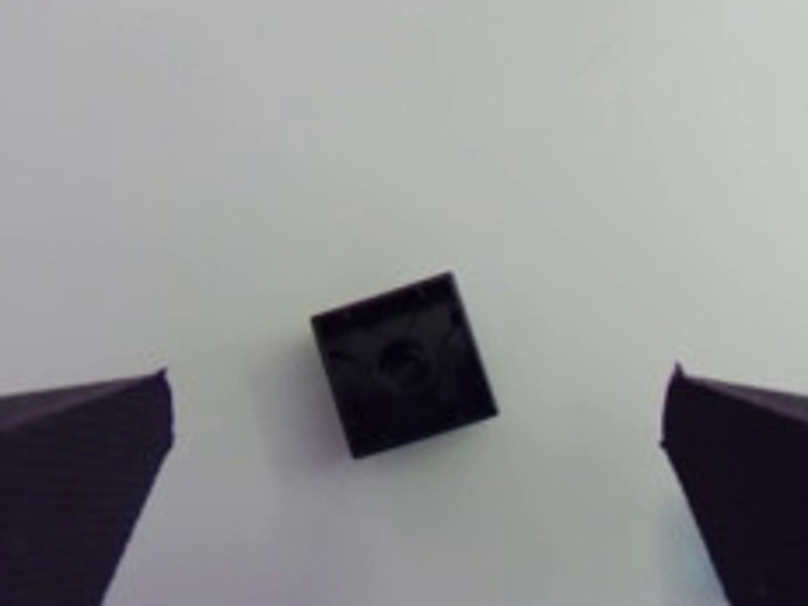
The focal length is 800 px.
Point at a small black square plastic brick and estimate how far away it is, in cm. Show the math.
Position in the image: (397, 341)
Endpoints: (381, 297), (426, 437)
Apparent size = √((426 - 381)² + (437 - 297)²) = 147 px
True size ≈ 3.1 cm
Depth = focal length · true size / apparent size = 800 · 3.1 / 147 = 16.9 cm
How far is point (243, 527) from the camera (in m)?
0.174
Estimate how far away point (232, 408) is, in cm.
18.2
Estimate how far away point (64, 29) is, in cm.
21.3
